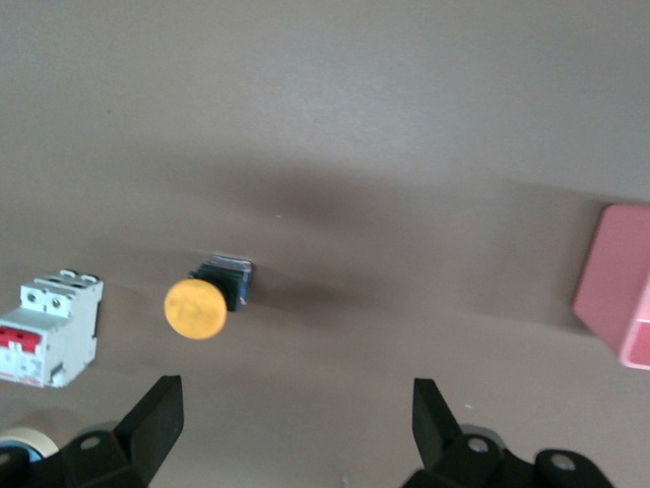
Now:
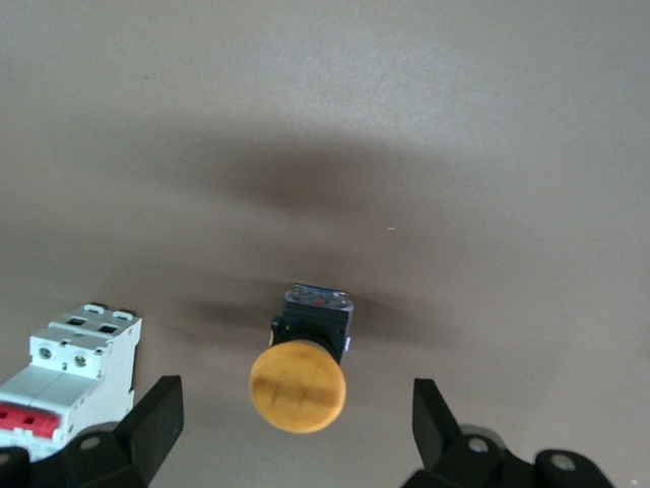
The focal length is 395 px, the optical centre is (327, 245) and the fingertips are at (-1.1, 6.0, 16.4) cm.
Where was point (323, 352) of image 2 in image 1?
[211, 285]
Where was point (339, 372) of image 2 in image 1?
[220, 298]
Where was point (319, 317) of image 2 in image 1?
[222, 273]
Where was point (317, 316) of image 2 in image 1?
[221, 272]
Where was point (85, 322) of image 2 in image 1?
[61, 281]
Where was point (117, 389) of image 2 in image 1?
[82, 331]
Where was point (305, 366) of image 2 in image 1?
[198, 293]
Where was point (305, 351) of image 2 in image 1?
[199, 283]
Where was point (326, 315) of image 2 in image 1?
[227, 272]
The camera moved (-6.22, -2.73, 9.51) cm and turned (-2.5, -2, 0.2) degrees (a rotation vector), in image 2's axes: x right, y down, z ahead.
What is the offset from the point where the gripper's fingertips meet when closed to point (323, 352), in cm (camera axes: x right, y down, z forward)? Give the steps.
Same point in image 1: (211, 285)
Lens distortion: small
Without the rotation = (211, 285) rotated by (2.5, 2, -0.2) degrees = (226, 268)
Disparity in x = 226 - 323 = -97 px
Pixels from centre = 226 - 327 = -101 px
Depth = (focal length · move right - pixels from centre · move ahead) / disparity = (395 · (-6.22) - (-101) · 9.51) / (-97) = (-2456.9 - (-960.51)) / (-97) = -1496.39 / (-97) = 15.4 cm
Right of the camera = (x - centre x) · depth / focal length = (323 - 327) · 15.4 / 395 = -0.2 cm
Down from the camera = (y - centre y) · depth / focal length = (352 - 245) · 15.4 / 395 = 4.2 cm
Offset = (right, down, depth) - fingertips = (-0.2, 4.2, 15.4) - (-1.1, 6.0, 16.4) = (0.9, -1.8, -1.0) cm
Between the fingers? no
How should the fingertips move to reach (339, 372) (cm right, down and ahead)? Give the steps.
Same point in image 1: (220, 298)
Lens distortion: small
Without the rotation = (220, 298) rotated by (2.5, 2, -0.2) degrees = (235, 281)
Disparity in x = 235 - 339 = -104 px
Pixels from centre = 235 - 327 = -92 px
Depth = (focal length · move right - pixels from centre · move ahead) / disparity = (395 · (-6.22) - (-92) · 9.51) / (-104) = (-2456.9 - (-874.92)) / (-104) = -1581.98 / (-104) = 15.2 cm
Right of the camera = (x - centre x) · depth / focal length = (339 - 327) · 15.2 / 395 = 0.5 cm
Down from the camera = (y - centre y) · depth / focal length = (372 - 245) · 15.2 / 395 = 4.9 cm
Offset = (right, down, depth) - fingertips = (0.5, 4.9, 15.2) - (-1.1, 6.0, 16.4) = (1.6, -1.1, -1.2) cm
Between the fingers? maybe
